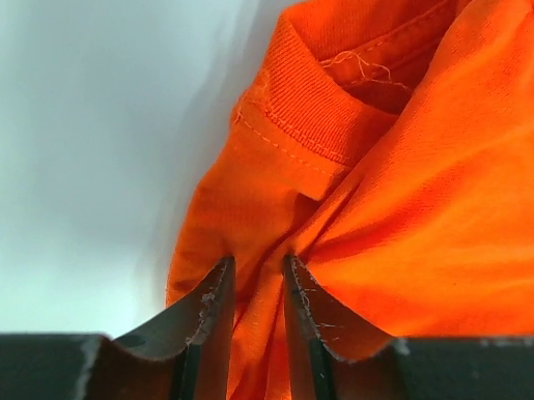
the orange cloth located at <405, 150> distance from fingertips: 67 mm
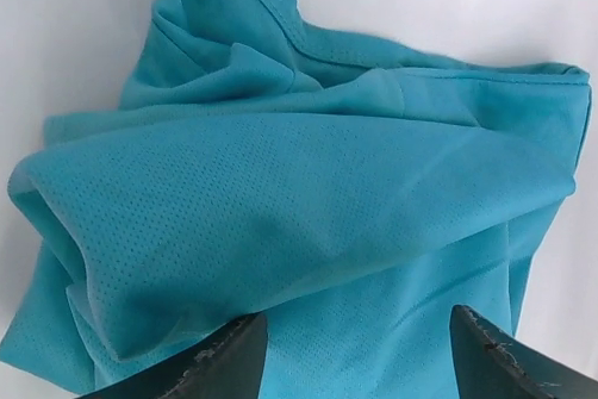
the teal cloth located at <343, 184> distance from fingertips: 43 mm
